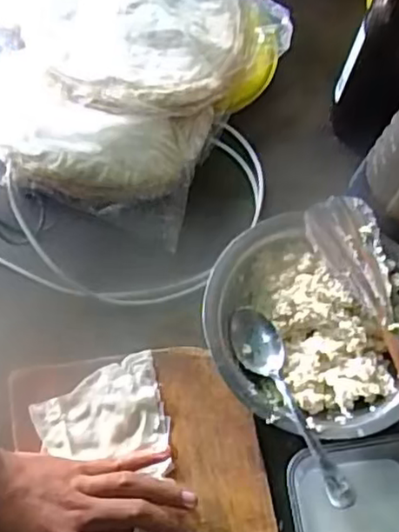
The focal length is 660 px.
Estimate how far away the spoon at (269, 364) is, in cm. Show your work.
Edge pixels: (238, 308), (338, 508)
Actual span parallel to the image plane ≈ 17.2 cm
Apparent span = √((338 - 238)² + (508 - 308)²) = 224 px
Depth = focal length × actual span / apparent span = 660 × 17.2 / 224 = 50.7 cm
